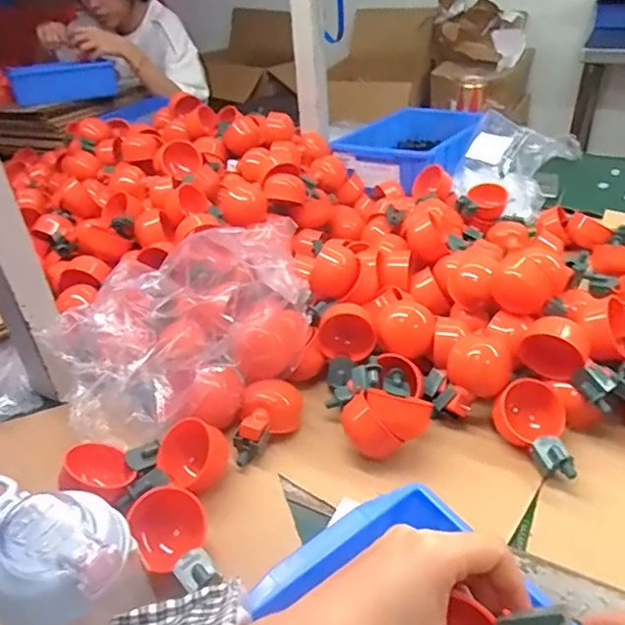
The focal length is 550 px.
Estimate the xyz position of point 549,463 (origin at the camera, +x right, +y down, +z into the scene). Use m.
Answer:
(0.216, 0.137, 0.501)

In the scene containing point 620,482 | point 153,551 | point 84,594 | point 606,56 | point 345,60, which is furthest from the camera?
point 345,60

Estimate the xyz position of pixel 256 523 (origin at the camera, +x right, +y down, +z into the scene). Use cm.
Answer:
(-4.8, 18.1, 47.3)

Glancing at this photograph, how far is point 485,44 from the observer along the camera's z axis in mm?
2115

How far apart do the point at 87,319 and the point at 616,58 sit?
6.931 ft

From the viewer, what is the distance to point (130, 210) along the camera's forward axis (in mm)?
817

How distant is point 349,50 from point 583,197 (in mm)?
1848

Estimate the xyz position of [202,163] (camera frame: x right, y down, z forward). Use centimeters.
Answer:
(-17.5, -23.8, 88.1)

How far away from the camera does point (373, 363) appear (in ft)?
1.851

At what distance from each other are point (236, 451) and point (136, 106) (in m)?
1.329

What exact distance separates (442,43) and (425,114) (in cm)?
129.3

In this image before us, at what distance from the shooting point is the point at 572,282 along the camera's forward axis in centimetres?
64.2

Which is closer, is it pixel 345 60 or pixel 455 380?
pixel 455 380

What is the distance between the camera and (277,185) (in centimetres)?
81.5

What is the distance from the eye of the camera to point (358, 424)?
0.519m

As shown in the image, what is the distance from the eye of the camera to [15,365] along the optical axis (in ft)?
2.182

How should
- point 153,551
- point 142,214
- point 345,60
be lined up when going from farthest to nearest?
point 345,60 → point 142,214 → point 153,551

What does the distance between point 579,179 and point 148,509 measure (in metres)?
0.961

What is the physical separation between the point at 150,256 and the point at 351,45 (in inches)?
85.16

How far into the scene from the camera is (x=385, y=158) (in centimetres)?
96.8

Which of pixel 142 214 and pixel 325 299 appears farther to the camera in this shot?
pixel 142 214

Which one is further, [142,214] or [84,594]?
[142,214]

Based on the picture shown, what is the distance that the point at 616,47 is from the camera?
6.532 ft
